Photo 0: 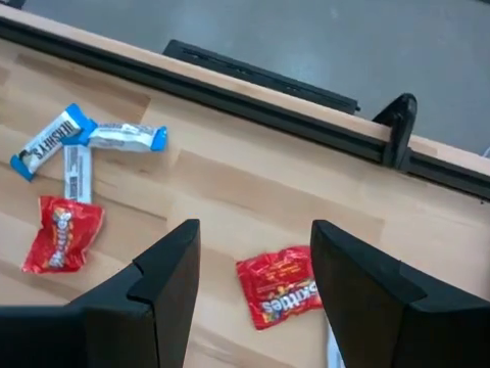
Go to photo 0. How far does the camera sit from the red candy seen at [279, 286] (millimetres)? 313 millimeters
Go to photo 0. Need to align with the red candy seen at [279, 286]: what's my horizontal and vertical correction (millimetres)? right: 34 millimeters, down: 146 millimeters
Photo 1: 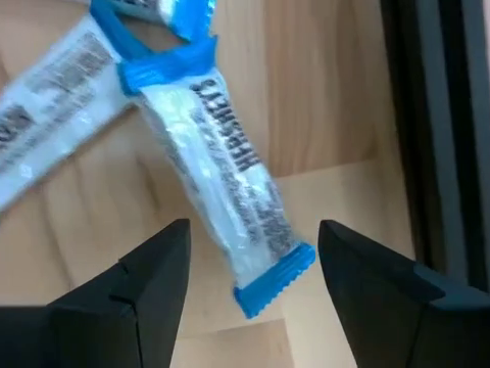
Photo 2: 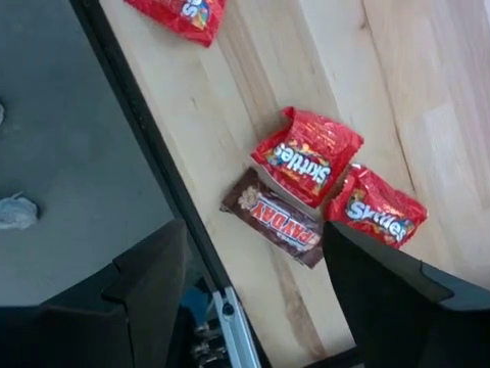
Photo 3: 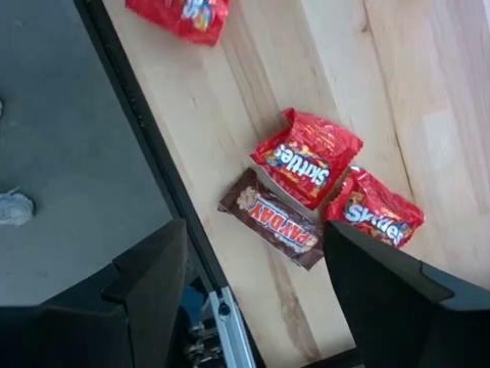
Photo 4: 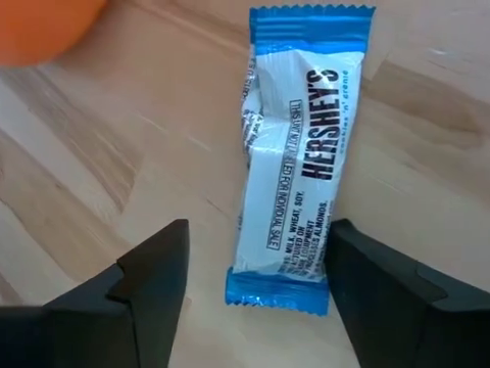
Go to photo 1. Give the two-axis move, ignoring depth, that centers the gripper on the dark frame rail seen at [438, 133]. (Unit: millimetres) right: 58 millimeters, up: 32 millimeters
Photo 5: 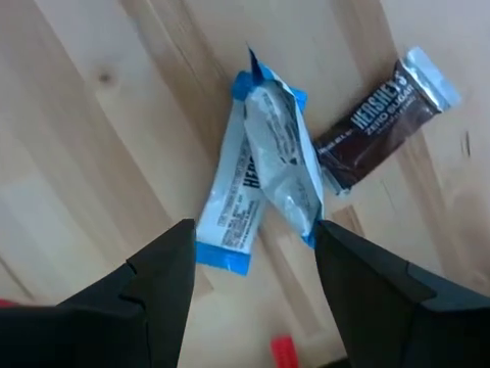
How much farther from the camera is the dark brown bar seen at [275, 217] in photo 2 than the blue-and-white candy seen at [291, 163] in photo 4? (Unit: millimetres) 176 millimeters
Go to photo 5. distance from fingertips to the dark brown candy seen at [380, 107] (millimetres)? 83 millimeters
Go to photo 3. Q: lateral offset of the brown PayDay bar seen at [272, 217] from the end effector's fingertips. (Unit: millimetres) right: 20 millimeters
